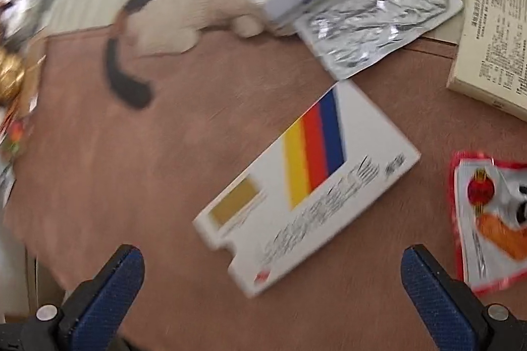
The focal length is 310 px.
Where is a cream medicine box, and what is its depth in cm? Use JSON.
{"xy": [335, 161], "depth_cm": 18.0}
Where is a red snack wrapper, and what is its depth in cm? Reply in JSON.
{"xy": [520, 218], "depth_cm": 13.0}
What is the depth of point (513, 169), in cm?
13.8
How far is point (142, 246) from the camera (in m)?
0.230
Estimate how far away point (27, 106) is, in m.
0.363
